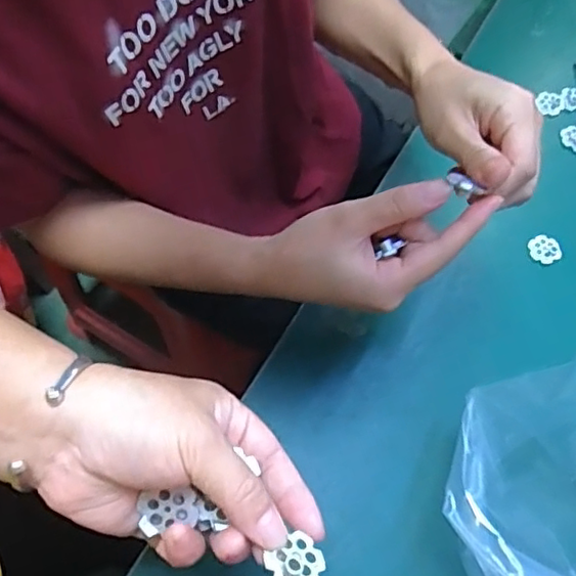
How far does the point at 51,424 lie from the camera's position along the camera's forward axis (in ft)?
0.804

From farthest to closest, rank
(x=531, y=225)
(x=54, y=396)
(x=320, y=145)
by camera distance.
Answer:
(x=320, y=145)
(x=531, y=225)
(x=54, y=396)

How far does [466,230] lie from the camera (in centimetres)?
34.0

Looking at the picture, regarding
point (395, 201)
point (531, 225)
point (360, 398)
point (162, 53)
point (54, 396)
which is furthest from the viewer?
point (531, 225)

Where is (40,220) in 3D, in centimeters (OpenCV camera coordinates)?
(-17.9, -4.9, 45.1)

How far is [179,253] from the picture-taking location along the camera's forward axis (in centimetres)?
41.2

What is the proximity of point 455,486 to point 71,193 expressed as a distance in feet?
1.091

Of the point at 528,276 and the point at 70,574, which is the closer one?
the point at 528,276

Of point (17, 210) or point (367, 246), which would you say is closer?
point (367, 246)

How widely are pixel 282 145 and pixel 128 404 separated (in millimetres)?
347

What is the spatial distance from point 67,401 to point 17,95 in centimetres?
19.2

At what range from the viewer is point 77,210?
45.5cm

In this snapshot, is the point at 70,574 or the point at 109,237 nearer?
the point at 109,237

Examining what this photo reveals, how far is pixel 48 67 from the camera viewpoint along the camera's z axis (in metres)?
0.344

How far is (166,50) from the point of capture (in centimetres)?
40.1

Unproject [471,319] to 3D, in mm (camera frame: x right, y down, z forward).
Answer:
(145, 25, 498)

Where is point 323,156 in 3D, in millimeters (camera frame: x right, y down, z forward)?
(37, -138, 652)

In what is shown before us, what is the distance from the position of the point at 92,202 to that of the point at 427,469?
311 millimetres

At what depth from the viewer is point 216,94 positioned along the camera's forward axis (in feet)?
1.542

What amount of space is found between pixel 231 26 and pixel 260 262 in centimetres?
17.5

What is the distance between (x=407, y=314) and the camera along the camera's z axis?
497mm

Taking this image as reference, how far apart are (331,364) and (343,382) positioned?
16 mm

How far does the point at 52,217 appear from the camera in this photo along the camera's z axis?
452 mm
